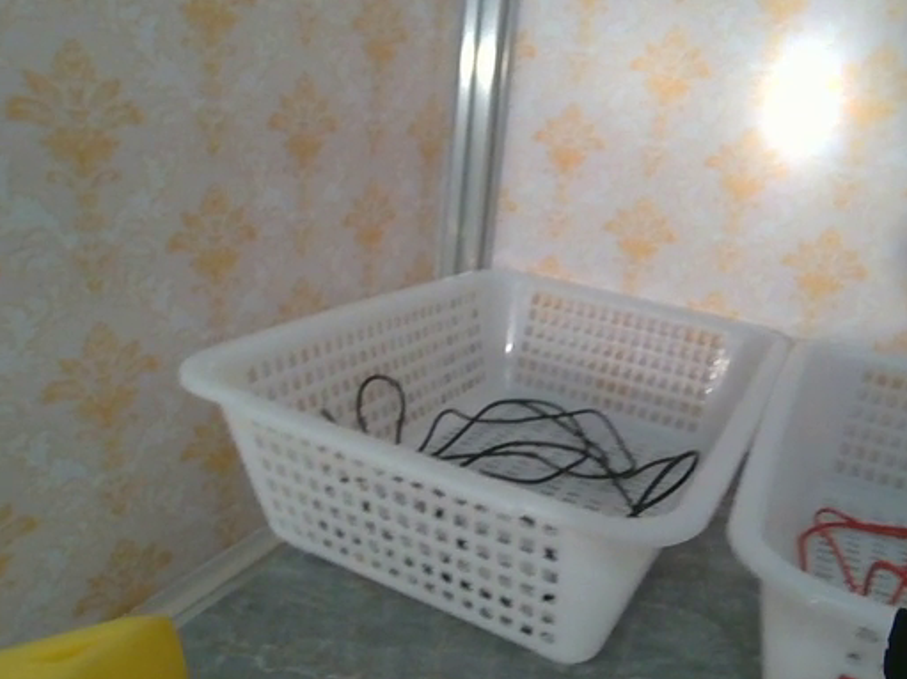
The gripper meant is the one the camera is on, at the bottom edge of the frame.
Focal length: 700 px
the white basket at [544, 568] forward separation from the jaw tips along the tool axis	152mm
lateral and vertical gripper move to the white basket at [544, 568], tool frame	right by 2mm, down by 115mm
